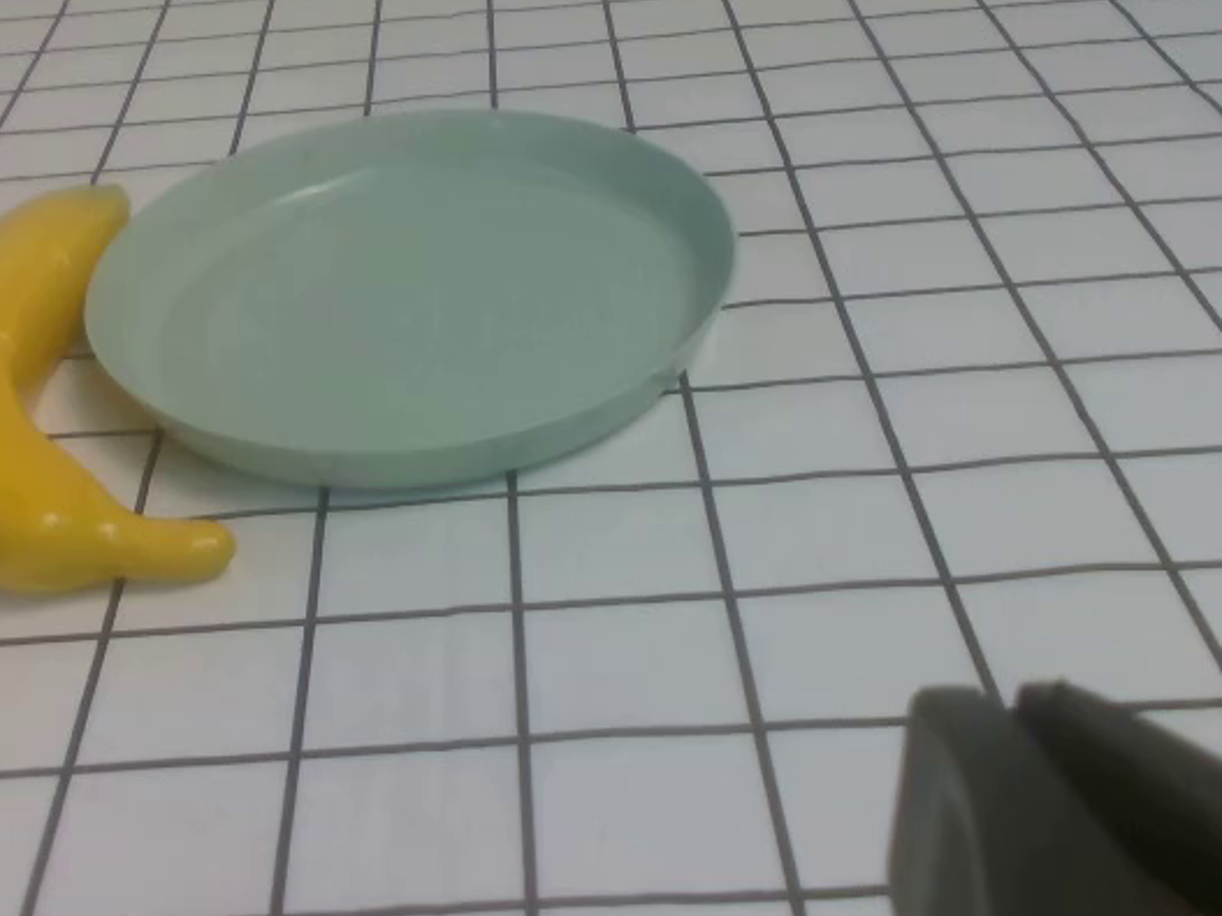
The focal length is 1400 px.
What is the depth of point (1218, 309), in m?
0.399
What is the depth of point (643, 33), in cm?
60.0
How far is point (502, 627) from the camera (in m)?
0.325
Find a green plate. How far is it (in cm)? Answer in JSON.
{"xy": [446, 295], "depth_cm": 43.2}
